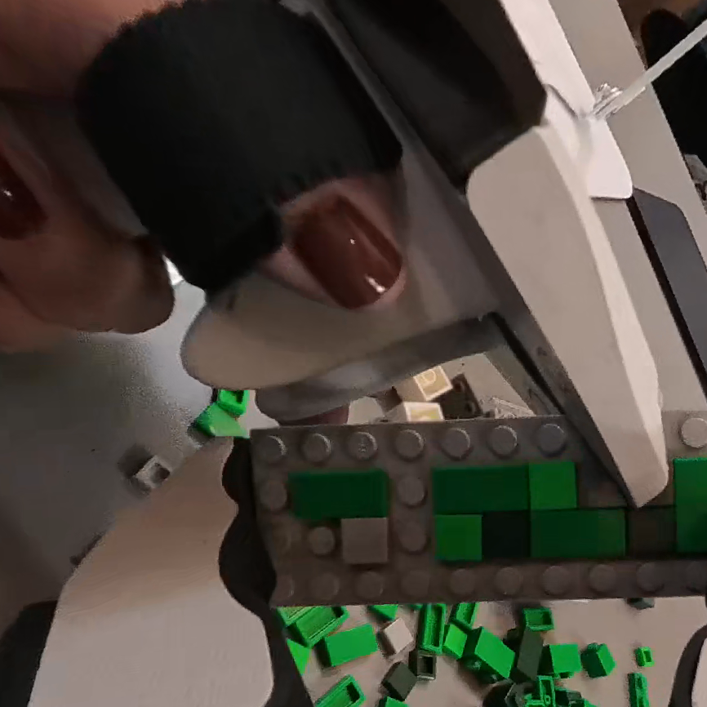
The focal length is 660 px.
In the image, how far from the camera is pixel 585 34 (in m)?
0.54

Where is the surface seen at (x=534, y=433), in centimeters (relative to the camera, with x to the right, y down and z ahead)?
(3.1, 1.4, 10.6)

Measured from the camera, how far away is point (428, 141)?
0.291 ft

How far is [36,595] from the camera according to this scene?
140 mm

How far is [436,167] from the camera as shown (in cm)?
9.1

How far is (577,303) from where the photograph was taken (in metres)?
0.09

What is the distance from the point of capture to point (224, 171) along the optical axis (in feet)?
0.28

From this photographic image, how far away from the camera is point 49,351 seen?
169 millimetres

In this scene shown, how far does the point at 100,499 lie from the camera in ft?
0.51

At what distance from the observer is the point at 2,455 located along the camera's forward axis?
15.1 cm
